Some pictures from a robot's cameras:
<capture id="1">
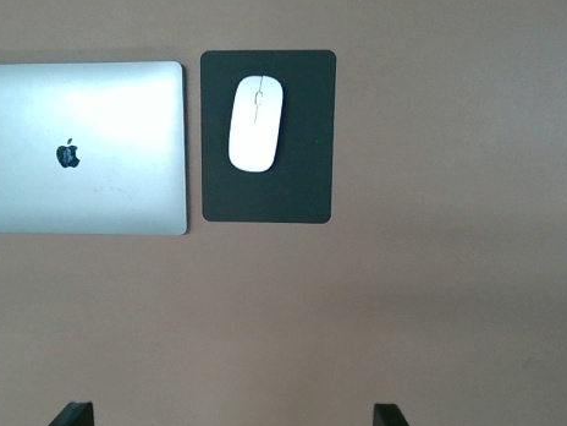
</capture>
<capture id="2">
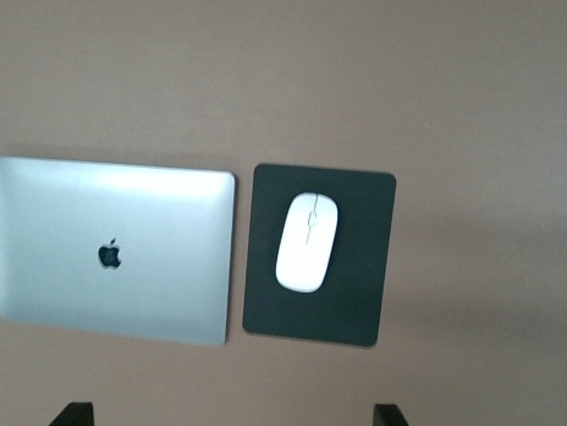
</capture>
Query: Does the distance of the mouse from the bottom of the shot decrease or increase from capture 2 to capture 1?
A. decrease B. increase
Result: B.
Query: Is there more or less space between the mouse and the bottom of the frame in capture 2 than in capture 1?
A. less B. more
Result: A.
